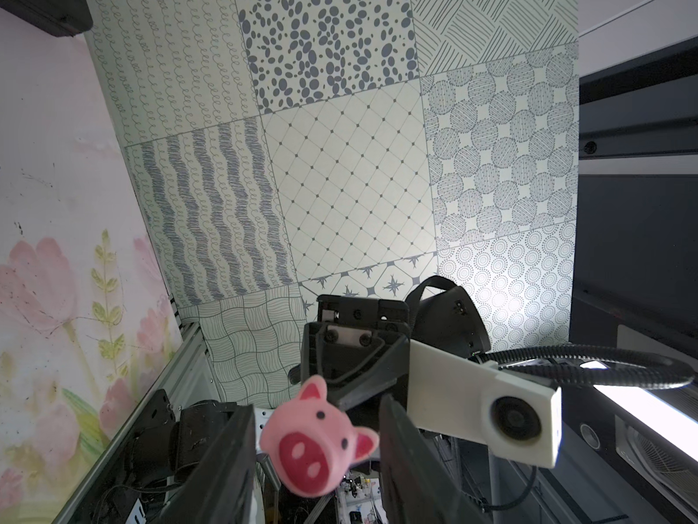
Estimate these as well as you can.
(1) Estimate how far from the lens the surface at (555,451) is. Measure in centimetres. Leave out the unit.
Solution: 15.9
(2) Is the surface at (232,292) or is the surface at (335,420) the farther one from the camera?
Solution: surface at (232,292)
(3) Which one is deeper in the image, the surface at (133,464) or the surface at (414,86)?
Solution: surface at (414,86)
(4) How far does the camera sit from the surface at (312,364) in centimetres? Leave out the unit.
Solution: 16.0
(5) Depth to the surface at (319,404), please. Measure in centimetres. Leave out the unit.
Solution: 10.3
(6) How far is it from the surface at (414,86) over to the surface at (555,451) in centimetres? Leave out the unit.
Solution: 63.6
